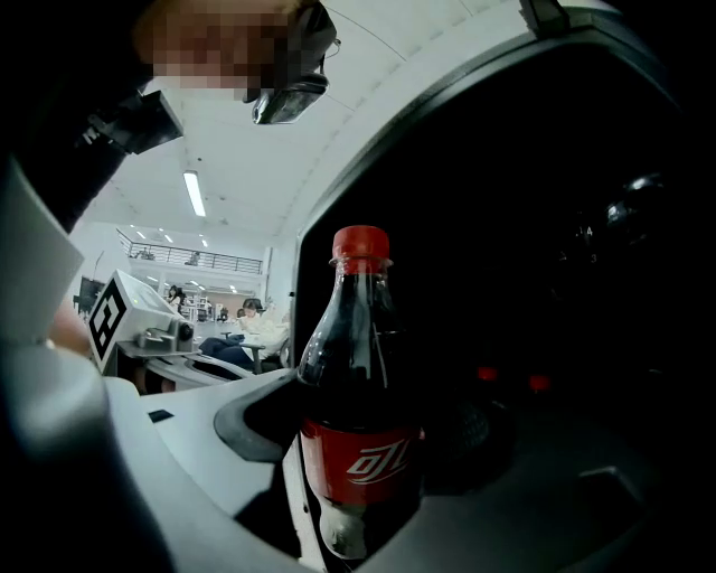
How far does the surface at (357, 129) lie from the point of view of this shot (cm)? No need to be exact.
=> Looks like 136 cm.
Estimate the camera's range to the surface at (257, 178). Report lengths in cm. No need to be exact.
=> The surface at (257, 178) sits about 209 cm away.
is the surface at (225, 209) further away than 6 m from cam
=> No.
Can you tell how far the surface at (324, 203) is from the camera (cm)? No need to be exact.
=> Estimated at 17 cm.
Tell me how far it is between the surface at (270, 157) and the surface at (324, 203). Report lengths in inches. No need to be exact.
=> Around 101 in.
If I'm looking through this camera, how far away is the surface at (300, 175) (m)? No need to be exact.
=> It's roughly 2.17 m from the lens.
